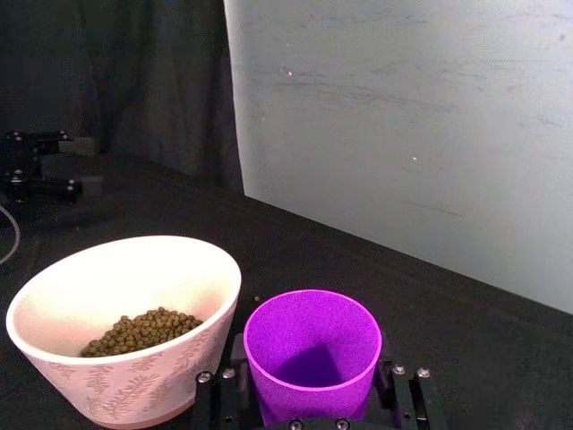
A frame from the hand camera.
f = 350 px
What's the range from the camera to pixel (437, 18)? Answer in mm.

581 millimeters, roughly.

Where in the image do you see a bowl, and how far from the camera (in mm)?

(135, 376), 172 millimeters

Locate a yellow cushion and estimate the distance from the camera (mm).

I can't find the yellow cushion in this picture.

